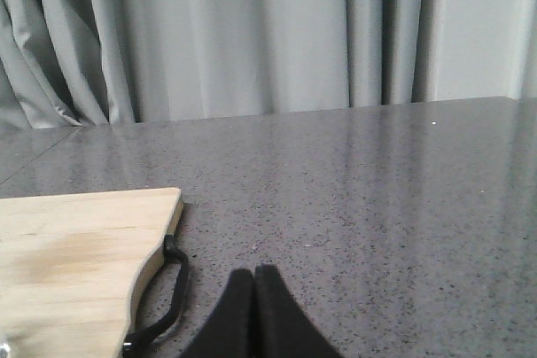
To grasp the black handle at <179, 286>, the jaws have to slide left.
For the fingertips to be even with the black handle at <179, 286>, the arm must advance 0.13 meters.
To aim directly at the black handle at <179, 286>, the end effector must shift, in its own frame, down.
